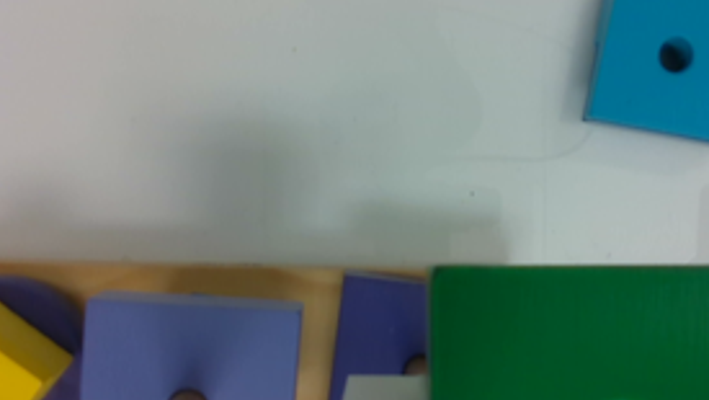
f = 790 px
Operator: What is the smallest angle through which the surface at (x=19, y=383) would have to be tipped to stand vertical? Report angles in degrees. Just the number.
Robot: 79
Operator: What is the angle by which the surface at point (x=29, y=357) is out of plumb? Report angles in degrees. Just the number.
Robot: 7
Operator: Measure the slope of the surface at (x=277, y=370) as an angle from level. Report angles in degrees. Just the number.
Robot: 3
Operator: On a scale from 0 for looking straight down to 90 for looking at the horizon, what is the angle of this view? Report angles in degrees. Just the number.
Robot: 3
